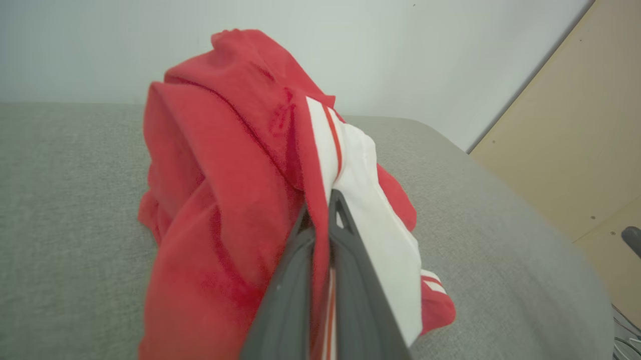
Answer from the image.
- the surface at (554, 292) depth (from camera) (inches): 11.0
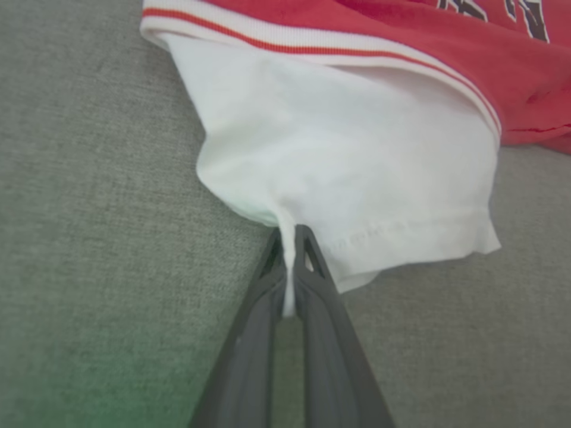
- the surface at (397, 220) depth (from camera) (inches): 3.9
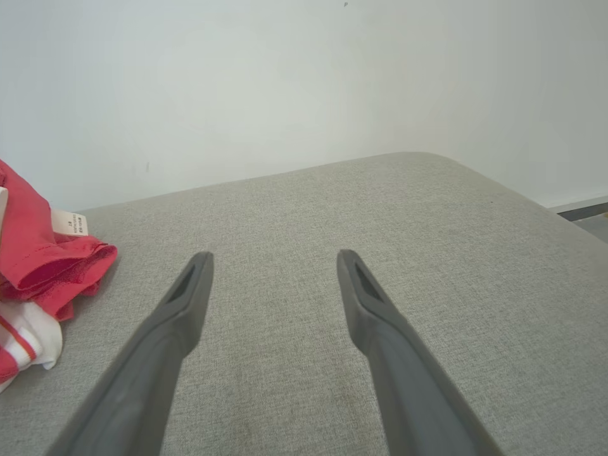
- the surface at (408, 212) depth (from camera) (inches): 12.2
